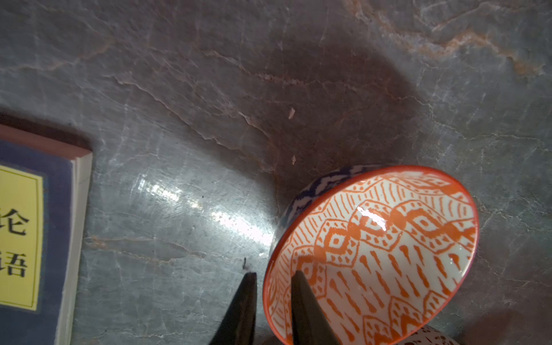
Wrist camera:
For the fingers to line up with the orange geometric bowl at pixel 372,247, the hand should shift 7.4 centimeters to the right.
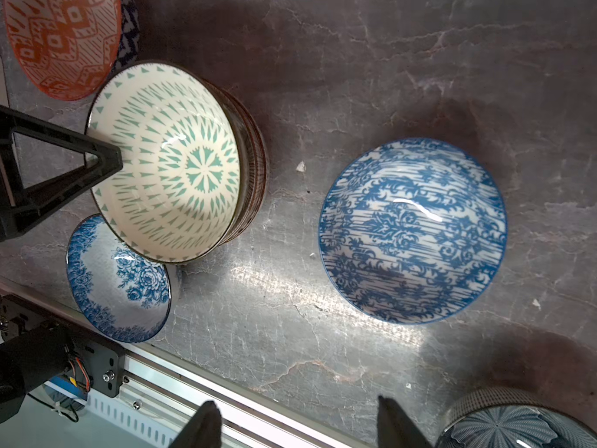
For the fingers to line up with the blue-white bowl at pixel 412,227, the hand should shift 9.5 centimeters to the right.
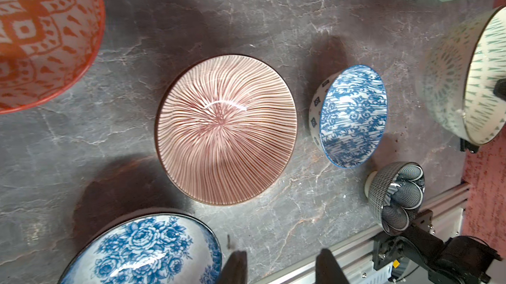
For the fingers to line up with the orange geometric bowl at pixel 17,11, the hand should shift 17.6 centimeters to the left.
